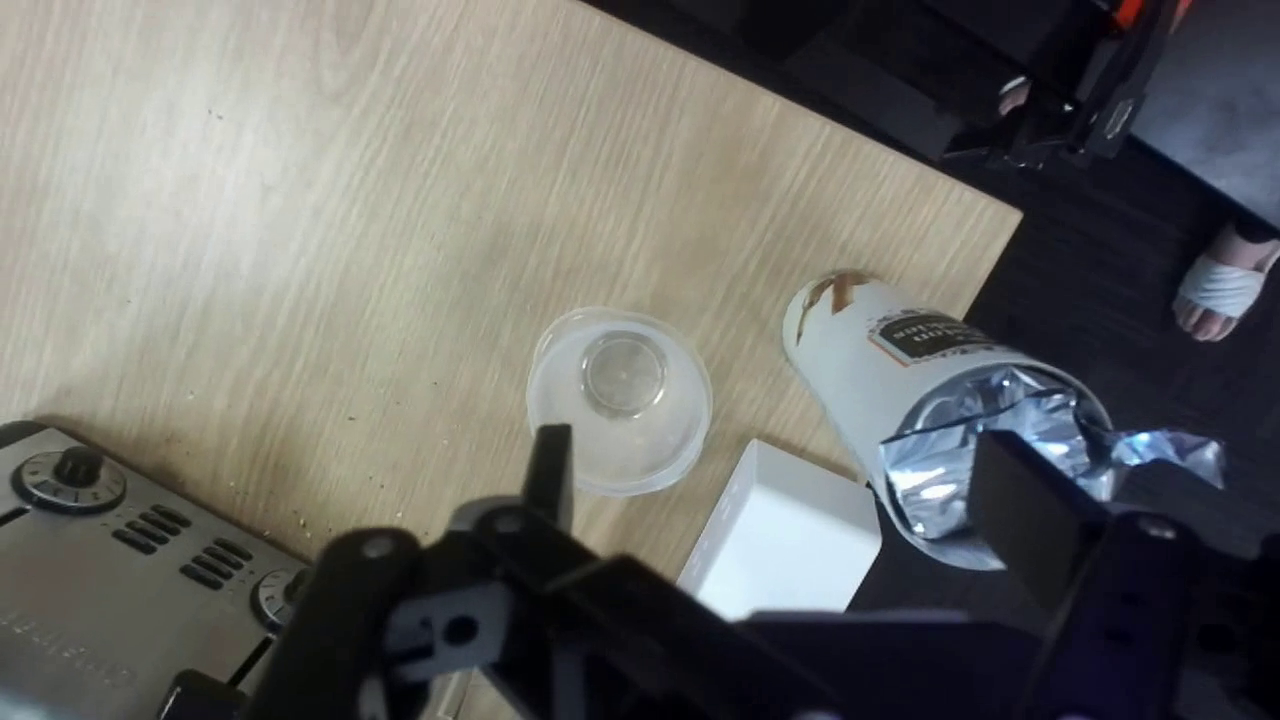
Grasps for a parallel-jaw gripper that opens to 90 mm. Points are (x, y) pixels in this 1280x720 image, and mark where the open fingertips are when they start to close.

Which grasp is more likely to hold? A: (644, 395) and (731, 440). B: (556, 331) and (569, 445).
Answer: A

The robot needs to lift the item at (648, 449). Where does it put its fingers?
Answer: [[569, 428], [694, 326]]

